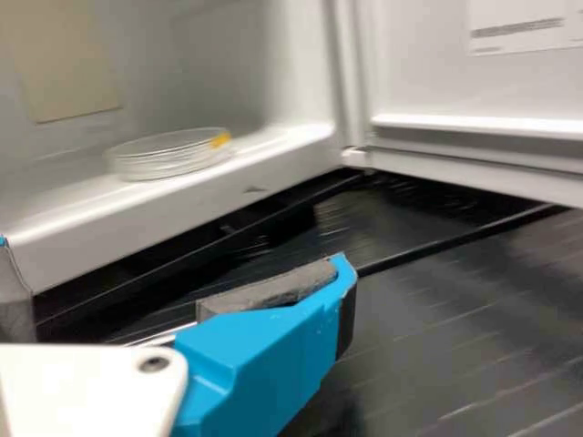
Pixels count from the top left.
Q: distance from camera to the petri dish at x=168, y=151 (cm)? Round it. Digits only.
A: 29
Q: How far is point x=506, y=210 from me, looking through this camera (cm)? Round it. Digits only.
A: 32
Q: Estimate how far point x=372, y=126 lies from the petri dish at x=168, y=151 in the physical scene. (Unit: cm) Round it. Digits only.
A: 17
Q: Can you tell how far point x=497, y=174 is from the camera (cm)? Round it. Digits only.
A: 25
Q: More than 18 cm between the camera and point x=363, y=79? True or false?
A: true
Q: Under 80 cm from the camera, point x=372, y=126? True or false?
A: true
